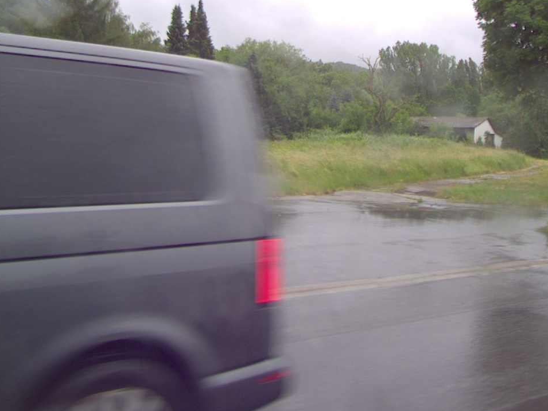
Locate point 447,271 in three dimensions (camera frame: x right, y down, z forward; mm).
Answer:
(2190, 794, 7244)

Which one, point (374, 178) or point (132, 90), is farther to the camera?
point (132, 90)

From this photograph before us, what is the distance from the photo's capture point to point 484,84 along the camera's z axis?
928 inches

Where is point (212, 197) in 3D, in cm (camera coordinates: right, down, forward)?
(-27, -3, 251)

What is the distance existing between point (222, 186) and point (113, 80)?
5762 centimetres

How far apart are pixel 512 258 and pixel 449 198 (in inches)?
301

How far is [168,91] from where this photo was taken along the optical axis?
6232 cm

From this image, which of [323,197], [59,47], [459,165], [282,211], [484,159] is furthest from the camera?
[59,47]

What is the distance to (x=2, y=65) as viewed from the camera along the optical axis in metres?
57.9

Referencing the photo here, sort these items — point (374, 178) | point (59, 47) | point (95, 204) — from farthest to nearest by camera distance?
1. point (59, 47)
2. point (374, 178)
3. point (95, 204)

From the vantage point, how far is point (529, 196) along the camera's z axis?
53.9 ft

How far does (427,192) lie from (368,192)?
1539 cm

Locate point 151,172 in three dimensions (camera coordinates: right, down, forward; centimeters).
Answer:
(-78, -21, 358)

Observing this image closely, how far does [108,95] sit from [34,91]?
6.93 meters

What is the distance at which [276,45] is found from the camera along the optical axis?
252ft

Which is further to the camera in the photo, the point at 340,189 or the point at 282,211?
the point at 340,189

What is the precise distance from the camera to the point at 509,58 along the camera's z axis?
1949 cm

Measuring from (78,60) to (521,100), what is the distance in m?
43.9

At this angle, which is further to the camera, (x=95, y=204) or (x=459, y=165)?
(x=459, y=165)

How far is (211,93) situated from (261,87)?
8.89 m

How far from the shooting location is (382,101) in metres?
76.9

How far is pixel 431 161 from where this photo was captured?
28029 millimetres

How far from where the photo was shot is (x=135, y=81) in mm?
57970
